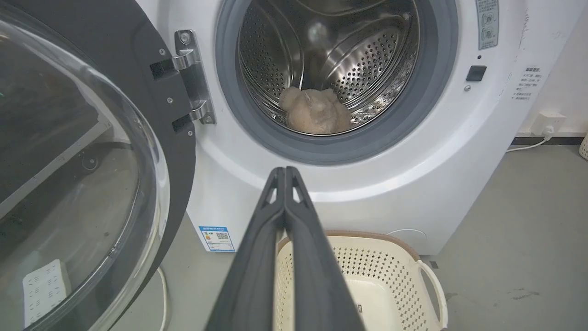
(1) If I drew a straight line from the surface at 213,287 to the bear @ 316,111, how long would it be (inches)? No need to be exact. Just the number.
Solution: 20
(2) quick check: the bear @ 316,111 or the surface at 528,75 closer to cam?
Solution: surface at 528,75
(3) Which one is more in the foreground, the surface at 213,287 or the surface at 424,95?
Solution: surface at 424,95
(4) Of the surface at 131,248 and the surface at 348,145, which sits deeper in the scene?
Solution: surface at 348,145
(5) The surface at 528,75 and the surface at 211,285: distance (inches)? No need to be exact. Just the number.
Solution: 29
(6) For the log: distance between the surface at 131,248 and the surface at 348,145 (inches)? No need to be exact. Just the number.
Solution: 14
(7) How far is the surface at 341,202 from me, looking through this camera (inches)? No need to be exact. Just the number.
Solution: 18
(8) distance camera the surface at 211,285
Report lengths in inches. No need to be exact. Just the number.
Solution: 22
